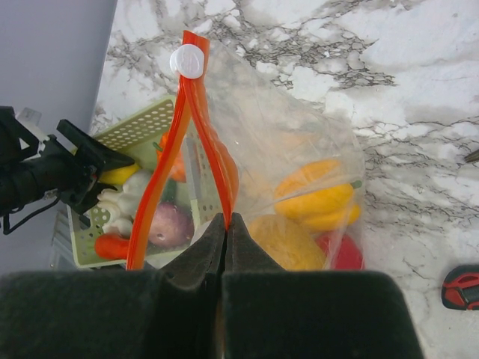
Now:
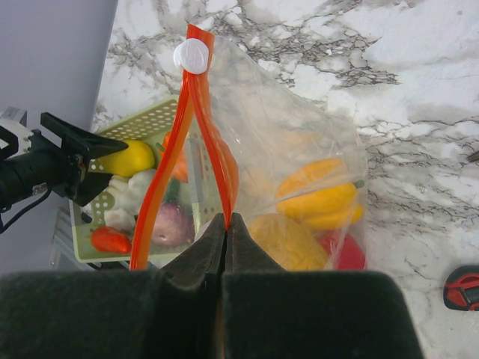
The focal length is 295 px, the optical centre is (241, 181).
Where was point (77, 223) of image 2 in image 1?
[75, 228]
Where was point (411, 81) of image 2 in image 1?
[408, 82]
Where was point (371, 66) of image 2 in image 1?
[368, 67]
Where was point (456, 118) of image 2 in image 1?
[452, 119]
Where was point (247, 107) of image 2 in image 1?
[245, 109]
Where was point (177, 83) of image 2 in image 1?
[175, 85]
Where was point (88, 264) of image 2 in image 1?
[89, 268]
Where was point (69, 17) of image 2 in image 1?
[68, 20]
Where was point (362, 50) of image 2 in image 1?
[359, 52]
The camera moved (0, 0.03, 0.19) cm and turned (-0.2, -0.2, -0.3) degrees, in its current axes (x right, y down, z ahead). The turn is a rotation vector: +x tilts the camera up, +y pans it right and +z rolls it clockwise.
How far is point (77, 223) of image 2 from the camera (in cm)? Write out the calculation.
In image 1: (75, 228)
Lens distortion: small
With the camera's turn undone = (75, 228) rotated by (0.2, 0.2, 0.3) degrees = (76, 226)
Shift in y = 226 - 223 = 3 px, too small to triangulate
Depth: about 51.5 cm
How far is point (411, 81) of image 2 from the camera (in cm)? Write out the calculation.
In image 1: (408, 82)
Lens distortion: small
With the camera's turn undone = (408, 82) rotated by (0.2, 0.2, 0.3) degrees = (410, 82)
Shift in x = 410 - 411 = -1 px, too small to triangulate
Depth: about 31.2 cm
